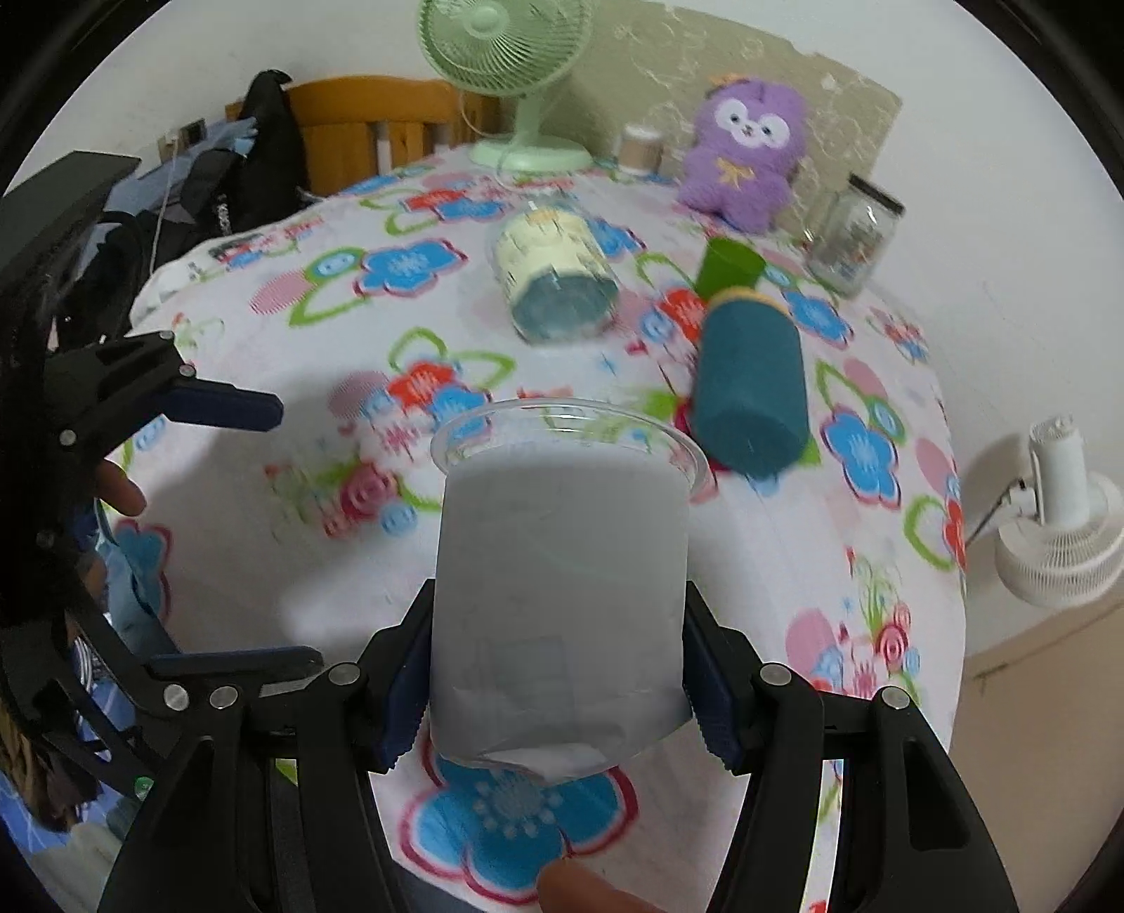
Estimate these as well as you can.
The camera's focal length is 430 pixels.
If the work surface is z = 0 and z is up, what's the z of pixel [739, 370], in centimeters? roughly 4.8 centimeters
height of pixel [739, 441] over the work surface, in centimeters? roughly 2.6 centimeters
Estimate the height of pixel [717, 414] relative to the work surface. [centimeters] roughly 3.6 centimeters
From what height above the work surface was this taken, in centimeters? roughly 17.3 centimeters
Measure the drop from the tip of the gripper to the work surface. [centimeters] roughly 4.5 centimeters
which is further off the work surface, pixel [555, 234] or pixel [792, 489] pixel [555, 234]
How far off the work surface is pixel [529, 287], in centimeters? roughly 4.5 centimeters
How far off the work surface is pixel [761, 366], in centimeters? roughly 5.1 centimeters
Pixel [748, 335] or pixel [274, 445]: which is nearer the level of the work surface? pixel [274, 445]
